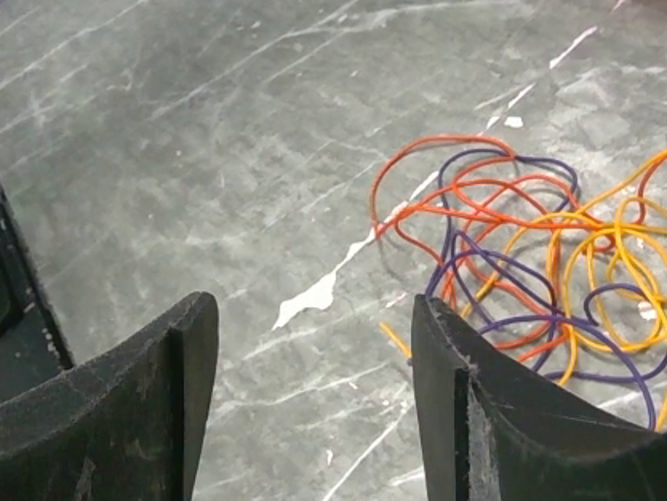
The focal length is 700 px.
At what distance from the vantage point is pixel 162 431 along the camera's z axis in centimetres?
10.4

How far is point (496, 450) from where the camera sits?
69 millimetres

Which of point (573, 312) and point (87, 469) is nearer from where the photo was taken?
point (87, 469)

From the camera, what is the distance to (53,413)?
0.273 ft

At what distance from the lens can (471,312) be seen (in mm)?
298

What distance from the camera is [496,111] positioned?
0.34m

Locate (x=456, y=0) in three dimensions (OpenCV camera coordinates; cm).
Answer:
(6.9, -14.0, 38.4)

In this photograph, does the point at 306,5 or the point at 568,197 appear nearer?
the point at 568,197

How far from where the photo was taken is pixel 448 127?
13.65 inches

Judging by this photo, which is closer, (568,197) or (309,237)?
(568,197)

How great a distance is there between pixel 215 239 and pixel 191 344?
0.27 metres

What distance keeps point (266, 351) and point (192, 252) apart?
84mm

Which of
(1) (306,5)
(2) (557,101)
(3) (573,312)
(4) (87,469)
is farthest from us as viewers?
(1) (306,5)

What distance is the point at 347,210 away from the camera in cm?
35.3

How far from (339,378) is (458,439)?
225 millimetres

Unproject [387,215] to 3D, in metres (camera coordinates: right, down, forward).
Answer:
(0.027, -0.017, 0.339)

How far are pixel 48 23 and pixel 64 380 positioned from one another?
1.876 feet

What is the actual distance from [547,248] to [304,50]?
21.0 centimetres

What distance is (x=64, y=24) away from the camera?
57.6 cm

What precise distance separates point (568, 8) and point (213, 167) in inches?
8.45

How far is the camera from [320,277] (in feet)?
1.12

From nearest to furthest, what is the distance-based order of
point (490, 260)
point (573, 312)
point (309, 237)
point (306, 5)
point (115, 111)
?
point (573, 312) < point (490, 260) < point (309, 237) < point (306, 5) < point (115, 111)

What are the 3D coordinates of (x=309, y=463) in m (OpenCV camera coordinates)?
(-0.010, 0.091, 0.300)
